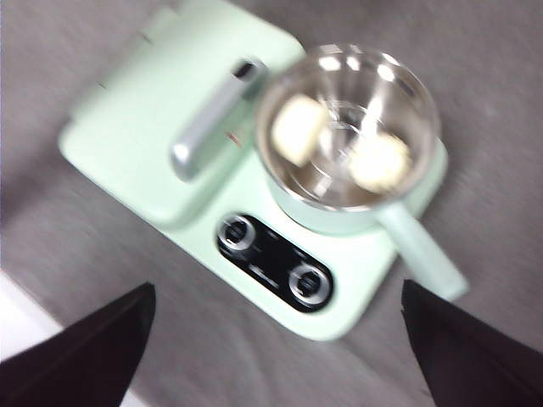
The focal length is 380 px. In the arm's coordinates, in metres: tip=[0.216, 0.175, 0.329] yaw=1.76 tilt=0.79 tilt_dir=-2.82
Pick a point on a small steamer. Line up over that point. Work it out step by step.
Small steamer: pixel (347, 128)
Where the gripper would land: (314, 347)
Offset right in the image ≈ 0.041 m
Offset up in the image ≈ 0.196 m
Image right, in the arm's axes = (cos(yaw), sin(yaw)) = (cos(1.76), sin(1.76)) = (-0.188, 0.982)
Image up, in the arm's axes = (-sin(yaw), cos(yaw)) = (-0.982, -0.188)
Move = offset right × image right + offset up × image up = 0.041 × (-0.188, 0.982) + 0.196 × (-0.982, -0.188) = (-0.200, 0.003) m
Target = tip + move = (0.216, 0.175) + (-0.200, 0.003) = (0.016, 0.178) m
Length of the move = √((-0.200)² + 0.003²) = 0.200 m
Lined up already (within 0.02 m)? 0.200 ≥ 0.02, so no
